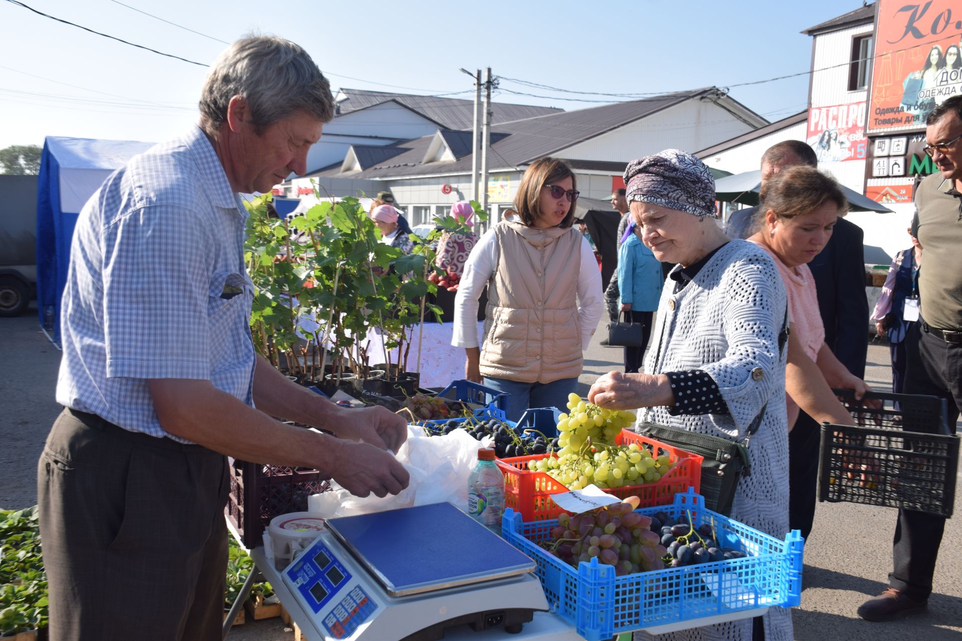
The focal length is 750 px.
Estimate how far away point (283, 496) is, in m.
1.96
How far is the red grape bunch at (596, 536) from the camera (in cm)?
160.4
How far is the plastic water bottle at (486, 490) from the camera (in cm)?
178.4
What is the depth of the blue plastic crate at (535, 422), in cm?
259.2
